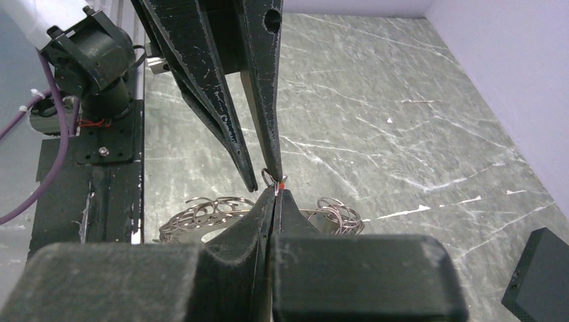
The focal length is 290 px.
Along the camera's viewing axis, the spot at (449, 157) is 543 mm out.
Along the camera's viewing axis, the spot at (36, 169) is 380 mm out.
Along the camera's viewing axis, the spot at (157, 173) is 415 mm out.
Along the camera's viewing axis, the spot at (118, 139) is 418 mm out.
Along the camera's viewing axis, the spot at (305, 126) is 512 mm out.
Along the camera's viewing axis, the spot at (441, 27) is 758 mm out.
